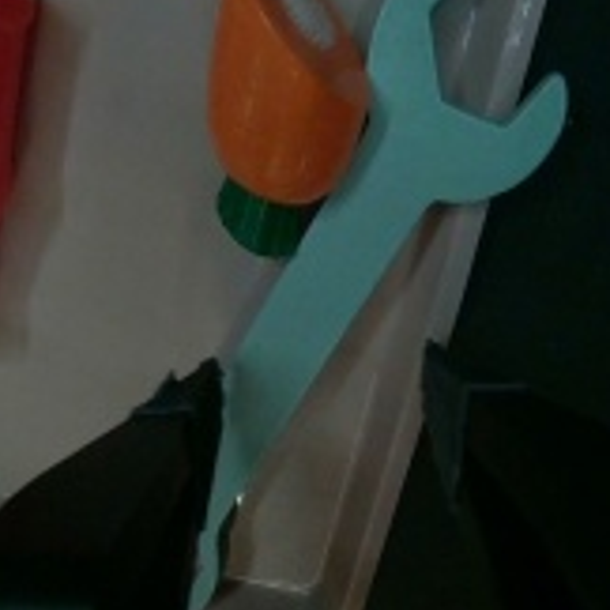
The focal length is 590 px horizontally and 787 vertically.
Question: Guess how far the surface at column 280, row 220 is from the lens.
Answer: 13.9 centimetres

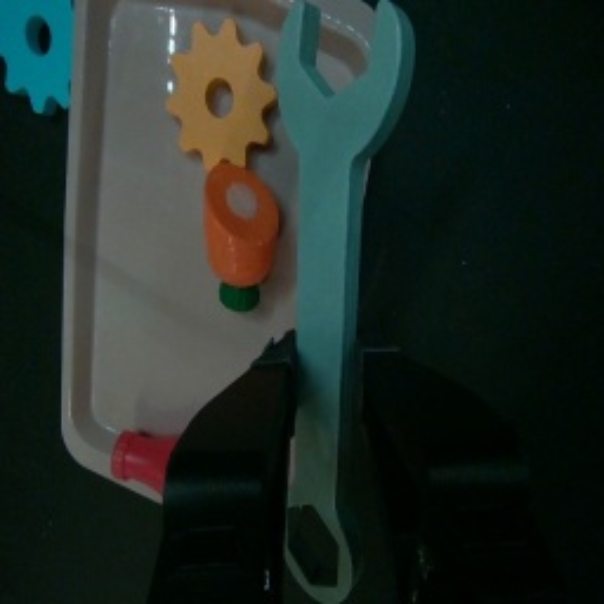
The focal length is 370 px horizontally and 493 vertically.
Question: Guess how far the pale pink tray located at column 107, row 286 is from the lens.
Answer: 20.3 centimetres

